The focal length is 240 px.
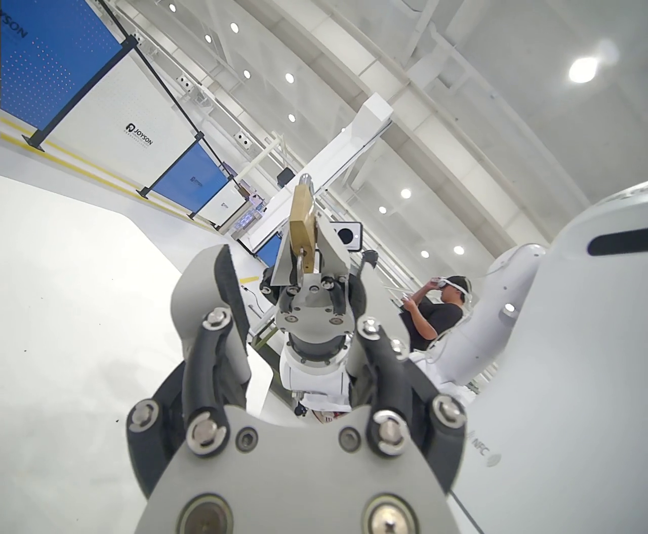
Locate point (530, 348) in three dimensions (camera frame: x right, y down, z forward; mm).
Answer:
(228, 79, 232)

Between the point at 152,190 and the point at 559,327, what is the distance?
3945 millimetres

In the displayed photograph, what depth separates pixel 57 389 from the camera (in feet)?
0.706

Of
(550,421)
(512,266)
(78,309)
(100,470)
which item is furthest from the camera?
(512,266)

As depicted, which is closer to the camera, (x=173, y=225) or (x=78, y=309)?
(x=78, y=309)

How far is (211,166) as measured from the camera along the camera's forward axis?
3694 mm

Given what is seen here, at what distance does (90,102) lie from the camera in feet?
6.027

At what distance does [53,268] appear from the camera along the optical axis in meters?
0.320

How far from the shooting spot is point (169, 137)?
108.42 inches

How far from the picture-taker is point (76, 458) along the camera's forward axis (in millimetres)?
184

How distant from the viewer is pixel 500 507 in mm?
146

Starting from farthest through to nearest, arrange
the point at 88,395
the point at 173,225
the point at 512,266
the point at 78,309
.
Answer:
1. the point at 173,225
2. the point at 512,266
3. the point at 78,309
4. the point at 88,395

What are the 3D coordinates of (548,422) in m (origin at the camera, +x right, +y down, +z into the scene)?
(0.183, 0.115, 0.166)

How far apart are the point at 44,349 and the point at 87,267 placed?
0.194 meters

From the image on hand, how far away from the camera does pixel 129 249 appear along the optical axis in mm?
535

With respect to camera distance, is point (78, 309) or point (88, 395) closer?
point (88, 395)

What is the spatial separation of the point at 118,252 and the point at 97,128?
8.242 feet

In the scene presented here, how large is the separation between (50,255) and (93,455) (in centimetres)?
29.6

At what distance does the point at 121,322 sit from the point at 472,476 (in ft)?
1.494

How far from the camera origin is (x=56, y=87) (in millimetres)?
1556

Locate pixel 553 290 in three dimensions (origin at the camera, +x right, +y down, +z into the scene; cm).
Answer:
(26.4, 2.2, 24.3)

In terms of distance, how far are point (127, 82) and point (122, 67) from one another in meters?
0.138

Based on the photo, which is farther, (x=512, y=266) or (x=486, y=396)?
(x=512, y=266)
